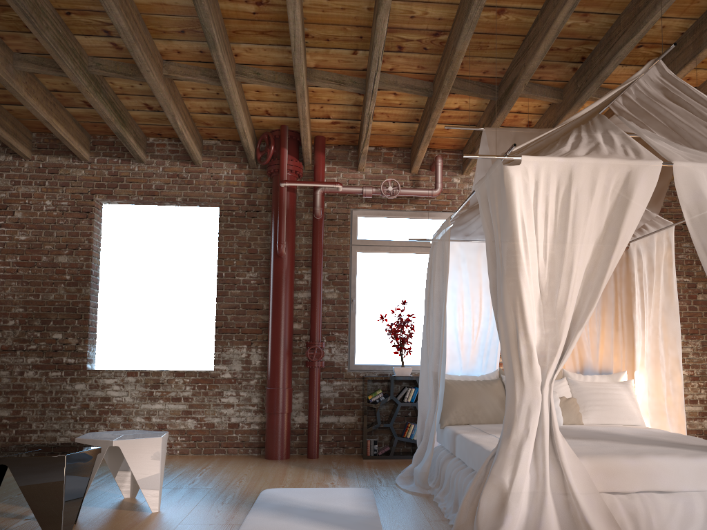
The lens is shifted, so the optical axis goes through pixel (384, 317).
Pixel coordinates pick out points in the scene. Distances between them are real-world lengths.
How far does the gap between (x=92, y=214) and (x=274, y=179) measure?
1970mm

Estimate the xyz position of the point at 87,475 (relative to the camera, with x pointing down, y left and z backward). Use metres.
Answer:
(0.89, 1.66, -3.42)

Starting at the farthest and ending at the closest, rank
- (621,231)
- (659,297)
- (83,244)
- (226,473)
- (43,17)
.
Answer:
(83,244)
(226,473)
(659,297)
(43,17)
(621,231)

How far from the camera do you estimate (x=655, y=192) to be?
184 inches

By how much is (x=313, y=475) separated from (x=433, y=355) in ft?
4.93

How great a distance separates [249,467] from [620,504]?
3.52m

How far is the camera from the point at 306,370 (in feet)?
21.4

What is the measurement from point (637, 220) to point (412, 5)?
2267 millimetres

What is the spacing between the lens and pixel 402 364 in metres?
6.40

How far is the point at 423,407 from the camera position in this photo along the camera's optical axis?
530 centimetres

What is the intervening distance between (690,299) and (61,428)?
698 centimetres

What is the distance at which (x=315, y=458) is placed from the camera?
6.23m

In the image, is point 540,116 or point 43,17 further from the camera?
point 540,116

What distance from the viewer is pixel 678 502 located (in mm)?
3275

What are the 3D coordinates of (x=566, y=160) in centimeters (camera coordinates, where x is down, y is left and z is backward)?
(-83, -96, -322)

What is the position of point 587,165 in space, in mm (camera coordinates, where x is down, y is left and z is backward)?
(-808, -1078, -3228)

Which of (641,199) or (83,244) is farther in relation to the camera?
(83,244)

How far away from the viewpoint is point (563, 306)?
3.17 meters

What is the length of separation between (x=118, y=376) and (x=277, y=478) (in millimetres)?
2324

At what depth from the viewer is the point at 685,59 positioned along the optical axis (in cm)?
456

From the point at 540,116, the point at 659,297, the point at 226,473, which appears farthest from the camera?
the point at 540,116

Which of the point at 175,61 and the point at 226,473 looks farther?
the point at 226,473

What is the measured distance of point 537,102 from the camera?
570cm
